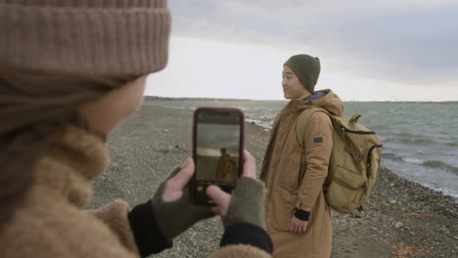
Checking the dark green glove located at column 177, row 211 against the point at column 124, row 26, the farther from the camera turns out to be the dark green glove located at column 177, row 211.
Between the point at column 57, row 150 and the smartphone located at column 216, row 150, the lens is nearest to the point at column 57, row 150.
A string stretched from the smartphone located at column 216, row 150 to the dark green glove located at column 177, row 211 would measure 11.1 cm.
The camera's distance to the point at column 26, row 154 comes out to 48.9 cm.
From where the picture was taken, the point at column 22, row 156 is about 48.7 cm away.
From the point at column 26, row 154 to the point at column 22, row 156 it is 0.4 cm.
